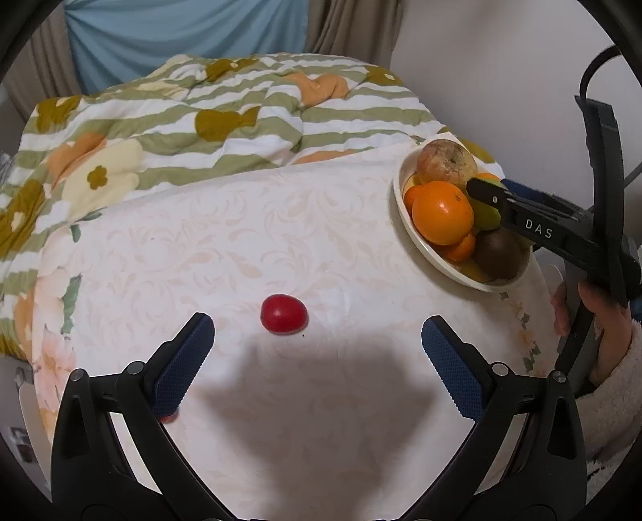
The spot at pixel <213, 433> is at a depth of 13.5 centimeters.
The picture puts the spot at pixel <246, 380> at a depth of 16.1 centimeters.
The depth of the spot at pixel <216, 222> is 22.4 centimeters.
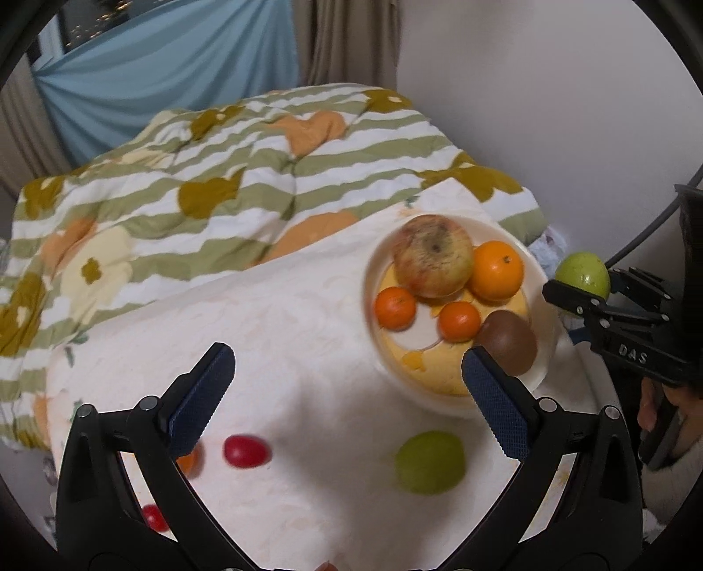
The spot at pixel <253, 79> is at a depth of 102.9 centimeters.
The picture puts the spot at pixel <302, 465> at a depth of 17.0 centimeters.
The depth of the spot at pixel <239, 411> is 19.1 centimeters.
